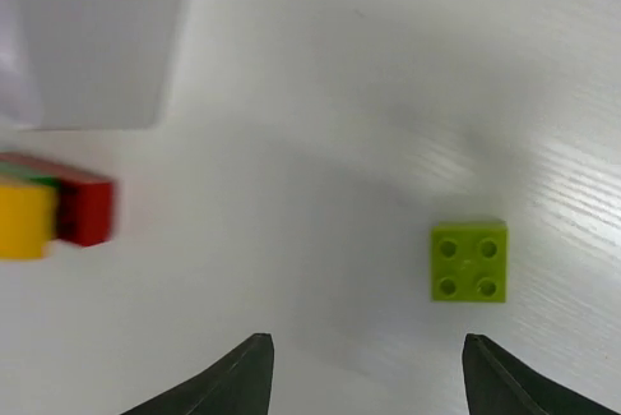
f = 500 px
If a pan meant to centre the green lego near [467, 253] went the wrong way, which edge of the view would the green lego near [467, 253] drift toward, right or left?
right
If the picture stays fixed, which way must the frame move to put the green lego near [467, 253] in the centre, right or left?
right
